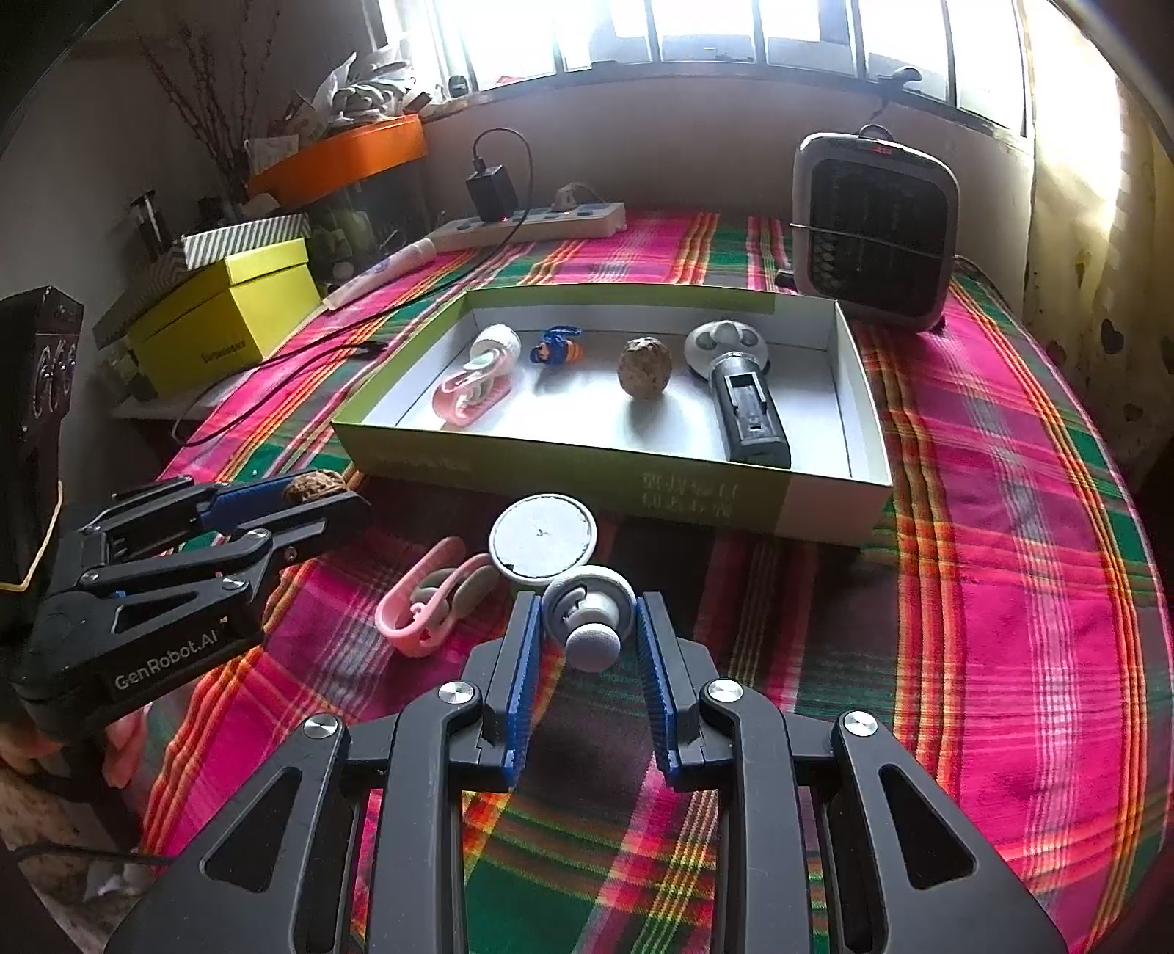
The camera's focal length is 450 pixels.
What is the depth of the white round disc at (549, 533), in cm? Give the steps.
True size: about 3.4 cm
Edges: (494, 565), (589, 511)
Size in pixels = sqrt((589 - 494)^2 + (565 - 511)^2) = 109 px
Distance from the camera = focal length * true size / size in pixels = 450 * 3.4 / 109 = 14.0 cm
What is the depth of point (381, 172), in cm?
46.5
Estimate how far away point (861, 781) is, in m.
0.05
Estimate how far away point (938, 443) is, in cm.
17.7
